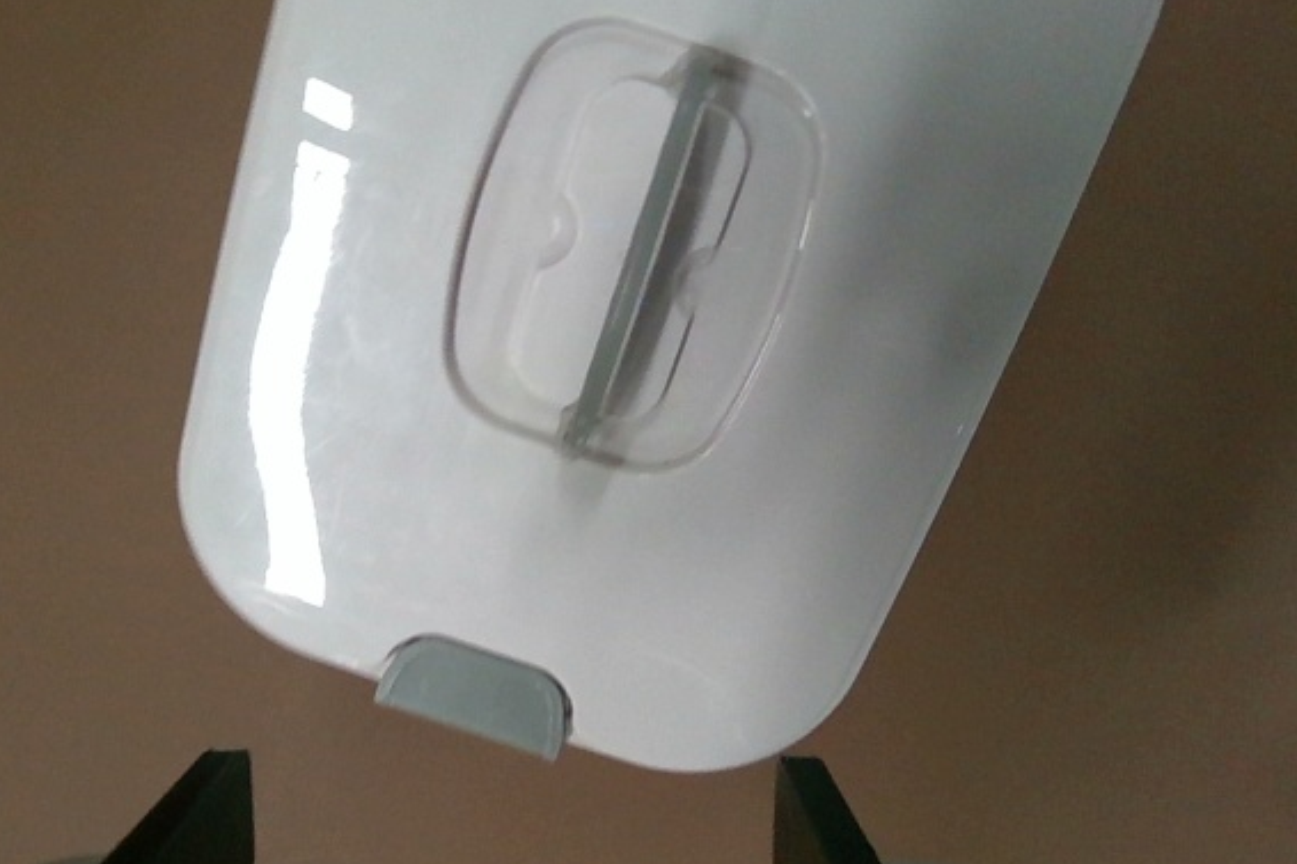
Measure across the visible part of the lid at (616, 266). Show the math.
Physical size ≈ 23.7 cm
Edges: (236, 182), (1008, 354)
Apparent size = √((1008 - 236)² + (354 - 182)²) = 791 px
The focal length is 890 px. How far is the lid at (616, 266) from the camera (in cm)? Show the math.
Depth = focal length · physical size / apparent size = 890 · 23.7 / 791 = 26.7 cm
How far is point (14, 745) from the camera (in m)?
0.490
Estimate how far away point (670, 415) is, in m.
0.276
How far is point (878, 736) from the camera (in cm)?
45.5
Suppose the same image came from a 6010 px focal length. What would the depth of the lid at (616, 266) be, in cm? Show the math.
Depth = focal length · physical size / apparent size = 6010 · 23.7 / 791 = 180.1 cm
